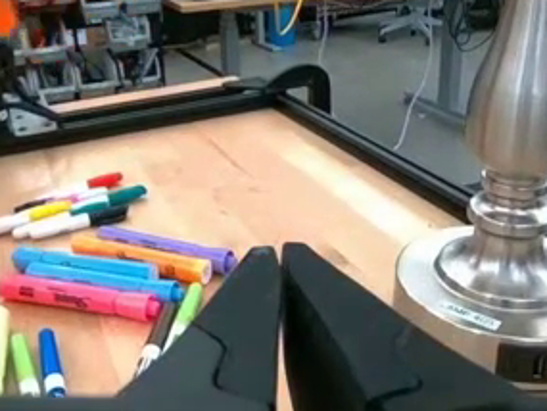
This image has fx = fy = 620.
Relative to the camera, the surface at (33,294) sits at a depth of 17 inches.
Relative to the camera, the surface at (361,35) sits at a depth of 203 inches.
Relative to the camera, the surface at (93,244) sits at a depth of 19 inches.
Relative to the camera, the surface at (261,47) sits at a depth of 188 inches.
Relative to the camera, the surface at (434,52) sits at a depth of 176 inches.
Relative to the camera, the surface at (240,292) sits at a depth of 3 inches.
